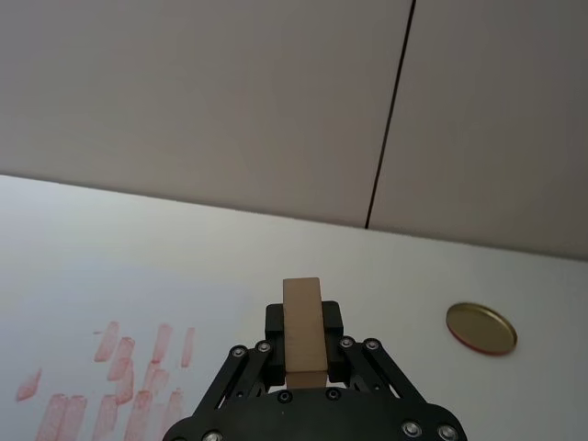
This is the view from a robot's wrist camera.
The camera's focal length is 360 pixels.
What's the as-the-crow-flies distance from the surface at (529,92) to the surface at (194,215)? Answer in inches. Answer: 17.0 inches.
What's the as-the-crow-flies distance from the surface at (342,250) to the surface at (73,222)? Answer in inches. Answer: 13.5 inches.
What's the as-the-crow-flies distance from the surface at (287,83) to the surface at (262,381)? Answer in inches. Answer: 14.5 inches.
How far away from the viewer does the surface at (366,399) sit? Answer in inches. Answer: 4.5 inches.
